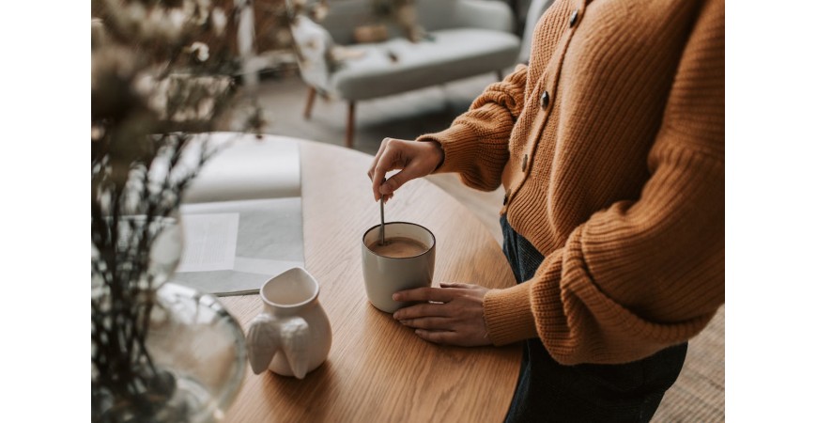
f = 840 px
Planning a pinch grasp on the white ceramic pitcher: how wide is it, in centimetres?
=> approximately 8.9 cm
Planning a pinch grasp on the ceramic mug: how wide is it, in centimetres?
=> approximately 9.9 cm
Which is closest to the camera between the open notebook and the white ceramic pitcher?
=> the white ceramic pitcher
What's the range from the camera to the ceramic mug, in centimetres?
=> approximately 102.8 cm
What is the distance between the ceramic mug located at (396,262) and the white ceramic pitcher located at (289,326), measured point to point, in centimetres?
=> approximately 16.7 cm
